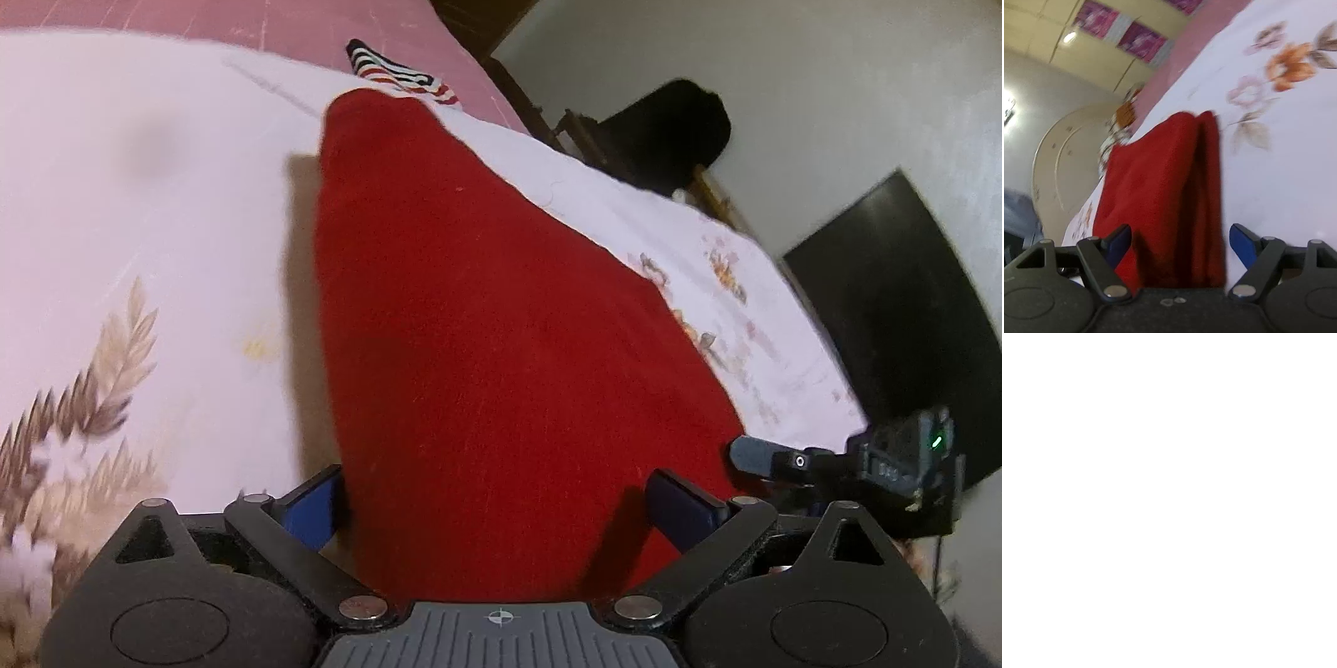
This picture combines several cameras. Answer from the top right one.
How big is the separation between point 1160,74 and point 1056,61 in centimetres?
154.9

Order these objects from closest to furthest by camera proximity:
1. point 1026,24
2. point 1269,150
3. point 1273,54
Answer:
point 1269,150 → point 1273,54 → point 1026,24

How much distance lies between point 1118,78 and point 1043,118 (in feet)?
3.716

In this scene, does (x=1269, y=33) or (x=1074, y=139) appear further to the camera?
(x=1074, y=139)

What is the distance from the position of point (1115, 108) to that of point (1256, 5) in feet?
8.169

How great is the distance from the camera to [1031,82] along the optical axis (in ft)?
6.671

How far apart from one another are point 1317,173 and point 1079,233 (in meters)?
0.696

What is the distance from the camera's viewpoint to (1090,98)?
8.139 ft

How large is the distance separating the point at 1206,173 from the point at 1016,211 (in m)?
1.583

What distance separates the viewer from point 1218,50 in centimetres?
29.6

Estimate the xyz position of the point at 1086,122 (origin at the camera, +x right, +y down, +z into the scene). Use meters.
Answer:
(-0.879, -0.463, 2.152)

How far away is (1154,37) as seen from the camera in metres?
2.249

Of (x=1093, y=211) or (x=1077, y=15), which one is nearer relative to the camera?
(x=1093, y=211)

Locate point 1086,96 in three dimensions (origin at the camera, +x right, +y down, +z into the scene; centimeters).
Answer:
(-102.6, -86.1, 245.7)

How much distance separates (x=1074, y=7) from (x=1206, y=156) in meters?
2.700

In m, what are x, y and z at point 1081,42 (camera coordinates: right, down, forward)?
(-1.092, -1.499, 2.206)

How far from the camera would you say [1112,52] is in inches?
92.40

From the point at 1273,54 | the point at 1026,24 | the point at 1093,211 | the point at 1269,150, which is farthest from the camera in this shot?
the point at 1026,24

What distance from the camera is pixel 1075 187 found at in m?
1.666

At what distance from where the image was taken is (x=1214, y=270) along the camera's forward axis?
0.119m

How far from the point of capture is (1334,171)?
0.324ft

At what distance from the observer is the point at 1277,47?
0.180 meters
